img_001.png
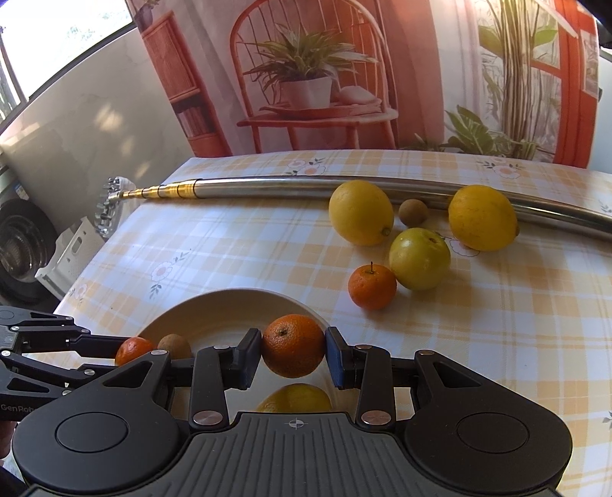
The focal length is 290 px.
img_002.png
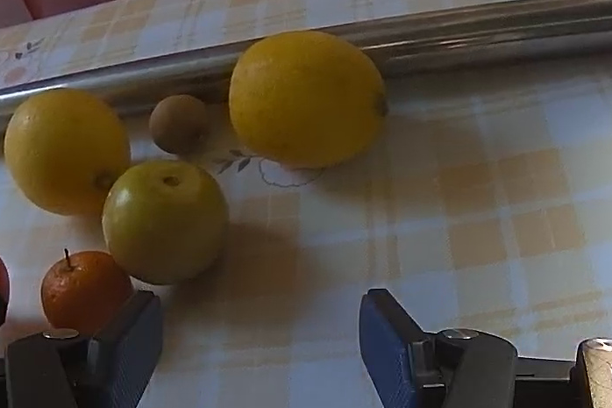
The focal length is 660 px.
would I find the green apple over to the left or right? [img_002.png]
left

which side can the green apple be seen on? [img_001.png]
right

